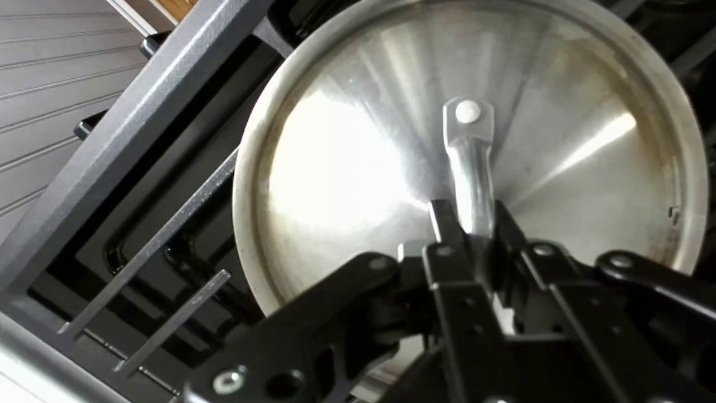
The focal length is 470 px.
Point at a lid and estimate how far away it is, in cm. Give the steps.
Location: (492, 39)
Opposite edges: (238, 155), (691, 111)
Size in the image = √((691 - 238)² + (155 - 111)²) = 455 px
True size ≈ 17.5 cm
Depth = focal length × true size / size in the image = 470 × 17.5 / 455 = 18.1 cm
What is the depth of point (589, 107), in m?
0.18
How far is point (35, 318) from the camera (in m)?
0.36
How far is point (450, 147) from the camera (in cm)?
16.6
